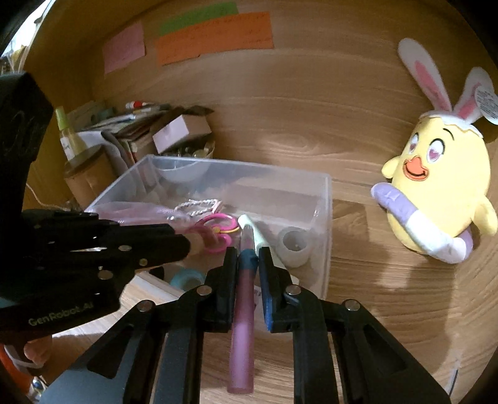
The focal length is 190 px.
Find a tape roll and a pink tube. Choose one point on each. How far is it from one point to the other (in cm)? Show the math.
Tape roll: at (293, 247), depth ≈ 19.0 cm
Pink tube: at (237, 368), depth ≈ 4.9 cm
Offset in the image plane ≈ 5.3 cm
Depth offset = 19.0 − 4.9 = 14.1 cm
Straight-line distance = √(offset in the image plane² + depth offset²) = √(5.3² + 14.1²) = 15.1 cm
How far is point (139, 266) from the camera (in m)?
0.094
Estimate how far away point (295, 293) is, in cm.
7.5
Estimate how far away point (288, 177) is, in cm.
20.5
